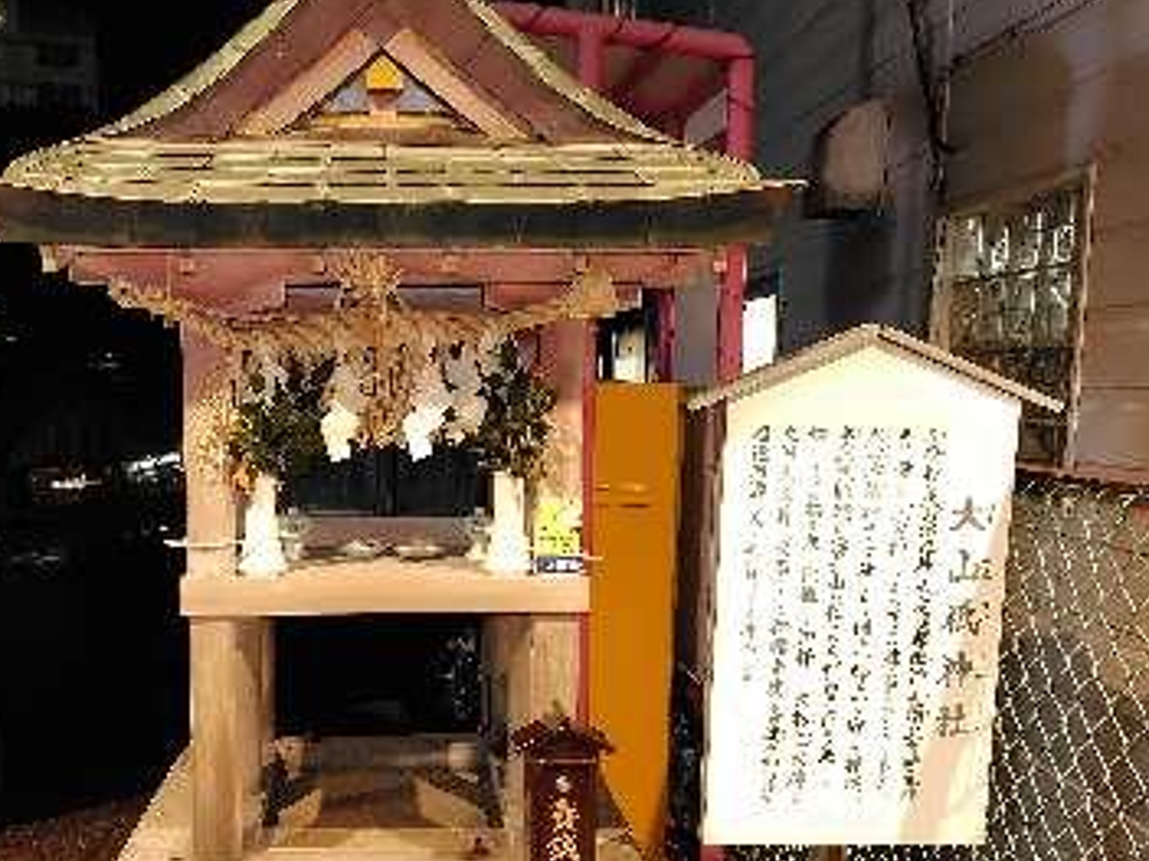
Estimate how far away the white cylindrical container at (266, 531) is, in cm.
391.8
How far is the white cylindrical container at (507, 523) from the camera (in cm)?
398.4
